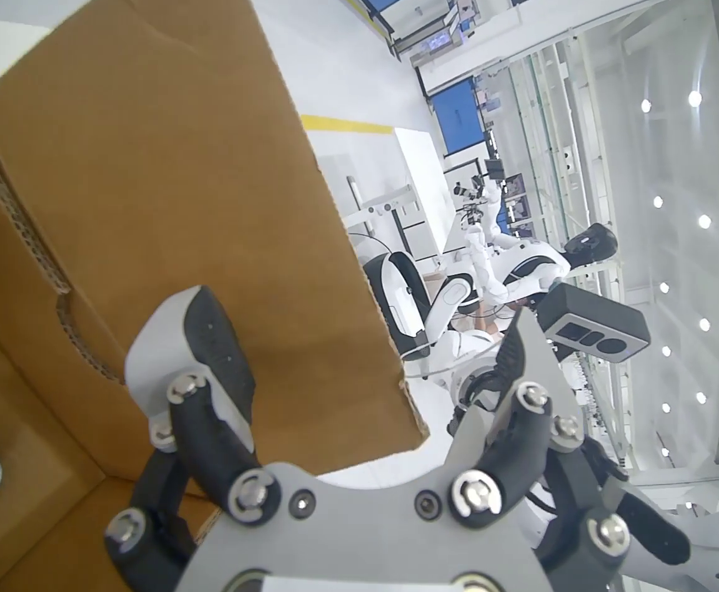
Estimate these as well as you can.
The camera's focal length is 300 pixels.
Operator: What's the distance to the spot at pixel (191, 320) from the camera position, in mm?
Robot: 90 mm
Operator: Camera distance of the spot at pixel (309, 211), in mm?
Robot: 111 mm
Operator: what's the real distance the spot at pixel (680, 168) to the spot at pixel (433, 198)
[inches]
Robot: 200.3 in
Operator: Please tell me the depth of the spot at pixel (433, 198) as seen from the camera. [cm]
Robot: 160.0 cm
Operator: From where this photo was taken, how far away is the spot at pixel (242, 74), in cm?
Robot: 9.6 cm
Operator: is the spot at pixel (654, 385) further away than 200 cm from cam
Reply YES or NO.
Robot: YES
